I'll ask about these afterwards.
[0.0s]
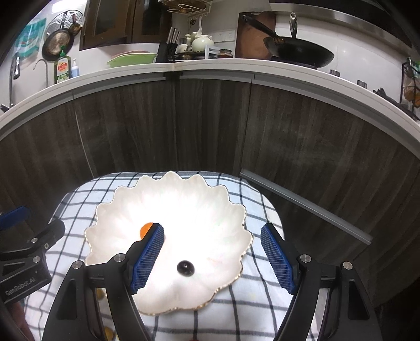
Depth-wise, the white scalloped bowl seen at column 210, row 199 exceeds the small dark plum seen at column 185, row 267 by 0.106m.
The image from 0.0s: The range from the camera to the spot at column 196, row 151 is 0.732m.
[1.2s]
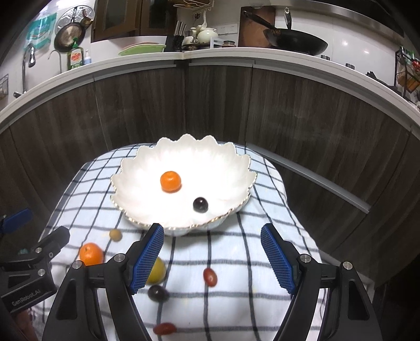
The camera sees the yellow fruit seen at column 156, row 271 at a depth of 0.181m.
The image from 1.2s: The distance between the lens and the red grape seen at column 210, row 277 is 0.195m.
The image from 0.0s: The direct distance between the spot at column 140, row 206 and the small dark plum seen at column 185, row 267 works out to 0.177m.
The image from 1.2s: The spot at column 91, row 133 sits 0.495m from the camera.
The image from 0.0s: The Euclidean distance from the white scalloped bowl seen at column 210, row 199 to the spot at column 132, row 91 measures 0.524m.
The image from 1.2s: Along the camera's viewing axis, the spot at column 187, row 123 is 0.853m out.
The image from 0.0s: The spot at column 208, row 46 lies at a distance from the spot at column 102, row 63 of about 0.713m.
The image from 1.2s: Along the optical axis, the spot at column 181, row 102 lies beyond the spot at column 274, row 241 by 0.687m.
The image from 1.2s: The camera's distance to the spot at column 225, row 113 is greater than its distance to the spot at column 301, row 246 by 0.417m.
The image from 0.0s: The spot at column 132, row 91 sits 0.505m from the camera.
